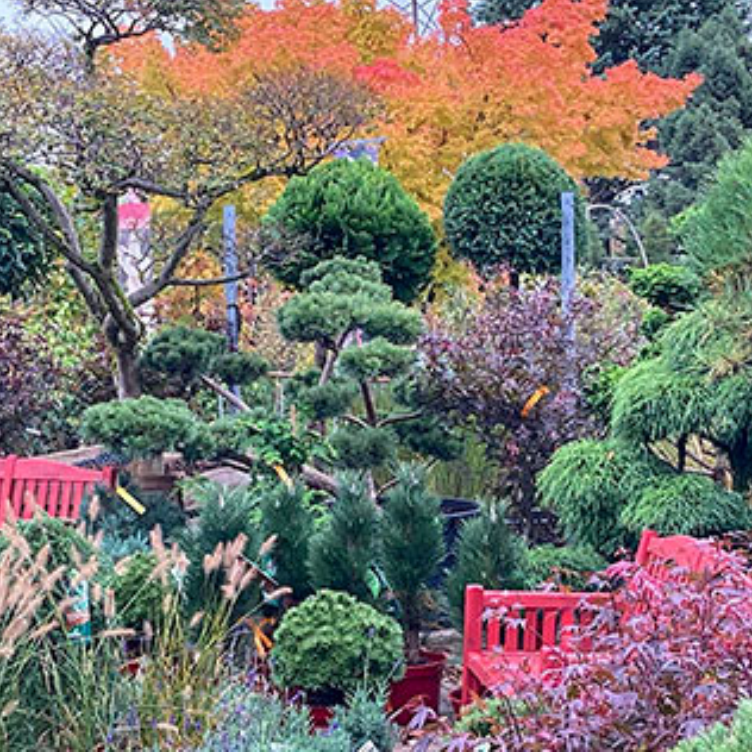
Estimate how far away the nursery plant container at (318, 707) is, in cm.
438.7
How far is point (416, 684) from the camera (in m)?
4.879
